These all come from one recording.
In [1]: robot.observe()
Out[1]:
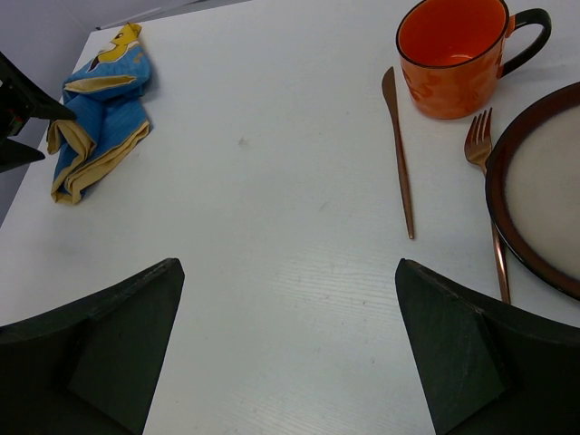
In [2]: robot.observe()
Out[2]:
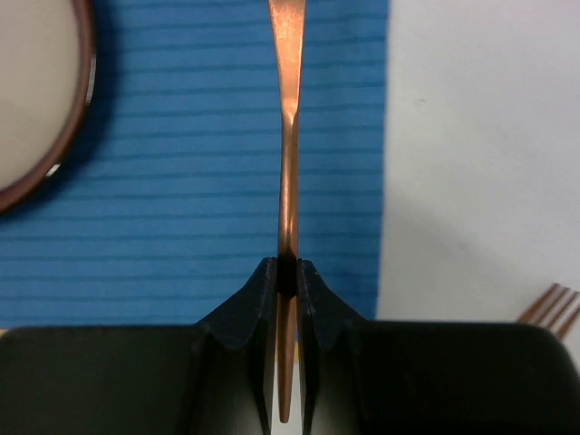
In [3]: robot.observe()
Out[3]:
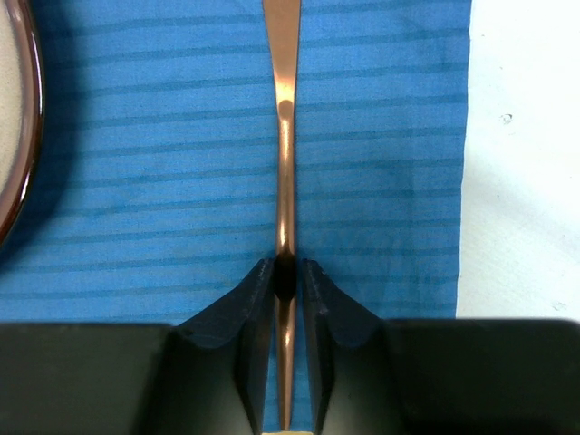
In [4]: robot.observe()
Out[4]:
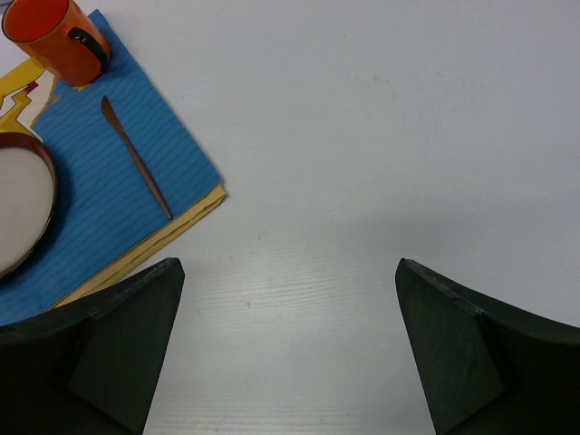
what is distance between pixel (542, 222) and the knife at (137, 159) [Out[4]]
Looks like 0.427 m.
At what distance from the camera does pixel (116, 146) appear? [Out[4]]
Somewhere near 0.433 m.
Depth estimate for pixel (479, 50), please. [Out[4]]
Depth: 0.390 m.
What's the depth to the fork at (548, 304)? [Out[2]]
Roughly 0.204 m from the viewpoint.
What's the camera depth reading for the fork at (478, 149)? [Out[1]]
That's 0.335 m.
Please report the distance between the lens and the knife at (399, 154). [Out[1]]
It's 0.371 m away.
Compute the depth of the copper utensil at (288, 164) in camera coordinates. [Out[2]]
The depth is 0.138 m.
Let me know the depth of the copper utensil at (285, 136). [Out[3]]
Its depth is about 0.138 m.
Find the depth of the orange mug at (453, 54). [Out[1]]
It's 0.363 m away.
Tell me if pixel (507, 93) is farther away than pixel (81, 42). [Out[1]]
No.
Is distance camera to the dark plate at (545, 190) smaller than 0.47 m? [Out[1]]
Yes.
